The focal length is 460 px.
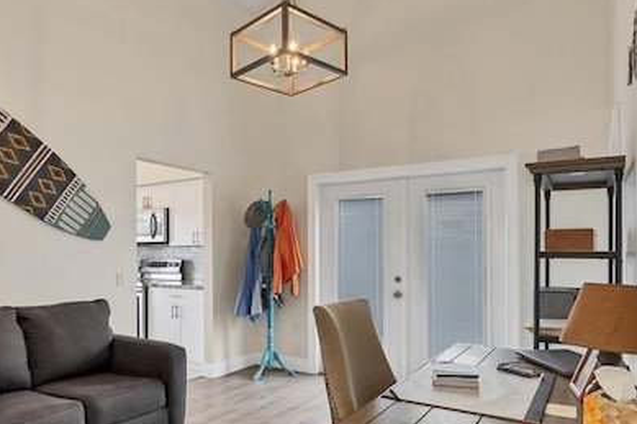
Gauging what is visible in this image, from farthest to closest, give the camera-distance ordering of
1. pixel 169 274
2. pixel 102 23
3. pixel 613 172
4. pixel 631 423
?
pixel 169 274 → pixel 102 23 → pixel 613 172 → pixel 631 423

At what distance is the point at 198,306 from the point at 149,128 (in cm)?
183

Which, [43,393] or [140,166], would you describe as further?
[140,166]

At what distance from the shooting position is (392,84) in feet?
15.1

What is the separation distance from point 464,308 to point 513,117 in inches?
65.3

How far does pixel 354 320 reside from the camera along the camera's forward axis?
1.78 m

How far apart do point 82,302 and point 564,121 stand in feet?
12.5

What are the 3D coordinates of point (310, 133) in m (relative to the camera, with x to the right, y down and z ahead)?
(-0.10, -0.80, 4.98)

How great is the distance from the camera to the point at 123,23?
12.6ft

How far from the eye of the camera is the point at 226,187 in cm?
470

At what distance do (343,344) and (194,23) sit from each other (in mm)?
3839

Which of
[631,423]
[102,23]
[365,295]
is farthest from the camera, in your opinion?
[365,295]

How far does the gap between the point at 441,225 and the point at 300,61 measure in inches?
86.5

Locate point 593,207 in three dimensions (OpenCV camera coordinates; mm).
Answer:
(2044, -17, 3571)

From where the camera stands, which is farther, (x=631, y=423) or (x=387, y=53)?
(x=387, y=53)

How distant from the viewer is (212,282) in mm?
4494

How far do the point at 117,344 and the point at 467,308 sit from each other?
113 inches

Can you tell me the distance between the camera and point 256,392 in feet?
12.9

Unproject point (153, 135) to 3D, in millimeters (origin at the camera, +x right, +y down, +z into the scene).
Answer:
(-1412, -636, 3969)

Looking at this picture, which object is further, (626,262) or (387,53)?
(387,53)

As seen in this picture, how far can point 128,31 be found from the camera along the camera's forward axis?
3864mm

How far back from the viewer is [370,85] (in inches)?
185

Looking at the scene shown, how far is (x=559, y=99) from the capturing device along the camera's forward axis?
3846mm
